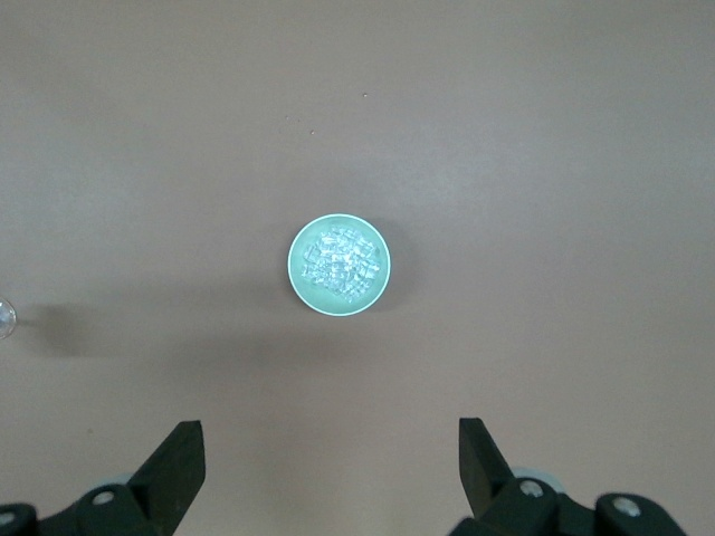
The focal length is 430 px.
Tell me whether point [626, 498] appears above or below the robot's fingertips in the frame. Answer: below
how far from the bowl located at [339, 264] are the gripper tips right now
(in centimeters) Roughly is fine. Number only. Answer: 44
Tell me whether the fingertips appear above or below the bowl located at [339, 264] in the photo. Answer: below
